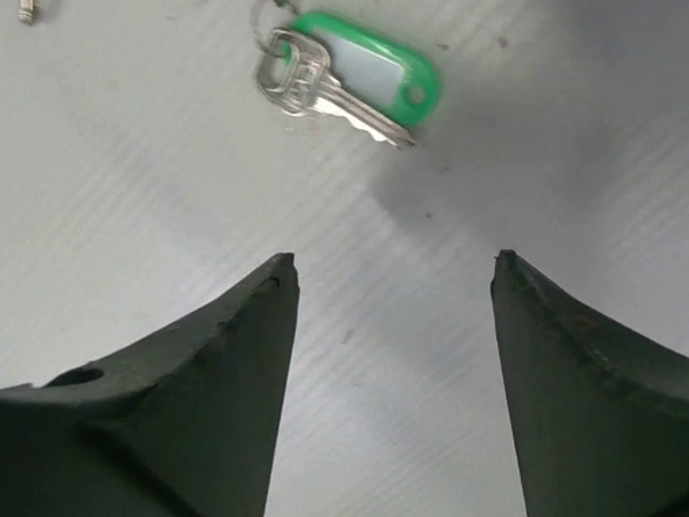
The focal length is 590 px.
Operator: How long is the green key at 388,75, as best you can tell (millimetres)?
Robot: It comes to about 48 mm.
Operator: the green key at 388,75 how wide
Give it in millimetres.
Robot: 19 mm, roughly.
